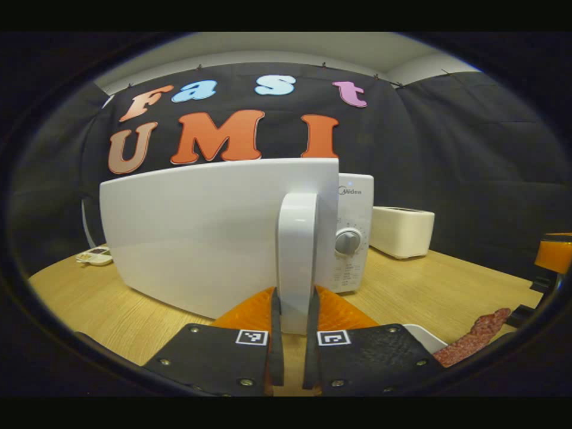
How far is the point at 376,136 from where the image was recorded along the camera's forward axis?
0.787 meters

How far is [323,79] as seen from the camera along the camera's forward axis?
0.724 metres

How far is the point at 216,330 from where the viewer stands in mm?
69

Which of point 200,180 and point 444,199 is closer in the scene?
point 200,180

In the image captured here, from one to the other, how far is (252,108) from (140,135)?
23.02 inches

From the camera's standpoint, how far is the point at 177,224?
5.65 inches

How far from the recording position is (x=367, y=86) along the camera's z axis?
744mm

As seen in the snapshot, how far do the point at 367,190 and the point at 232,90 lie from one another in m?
0.892

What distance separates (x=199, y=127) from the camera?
70.6 centimetres

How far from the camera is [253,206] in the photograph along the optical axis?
0.434 ft

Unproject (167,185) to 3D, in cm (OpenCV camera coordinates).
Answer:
(-9.8, -2.8, 13.4)

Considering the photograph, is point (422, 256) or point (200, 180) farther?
point (422, 256)

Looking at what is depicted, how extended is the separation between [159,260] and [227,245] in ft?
0.293

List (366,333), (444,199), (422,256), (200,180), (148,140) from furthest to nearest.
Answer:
1. (148,140)
2. (444,199)
3. (422,256)
4. (200,180)
5. (366,333)

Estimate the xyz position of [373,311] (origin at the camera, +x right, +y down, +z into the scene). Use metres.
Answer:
(0.115, 0.145, 0.201)

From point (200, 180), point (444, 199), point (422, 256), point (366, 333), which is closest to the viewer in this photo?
point (366, 333)

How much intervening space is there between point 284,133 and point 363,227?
2.233 feet

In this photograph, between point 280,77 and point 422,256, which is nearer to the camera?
point 422,256

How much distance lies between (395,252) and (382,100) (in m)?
0.907

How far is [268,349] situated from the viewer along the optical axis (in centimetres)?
6.0

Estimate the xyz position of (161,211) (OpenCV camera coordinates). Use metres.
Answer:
(-0.110, -0.003, 0.142)

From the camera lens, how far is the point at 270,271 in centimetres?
14.2

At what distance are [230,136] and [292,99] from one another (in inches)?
13.55
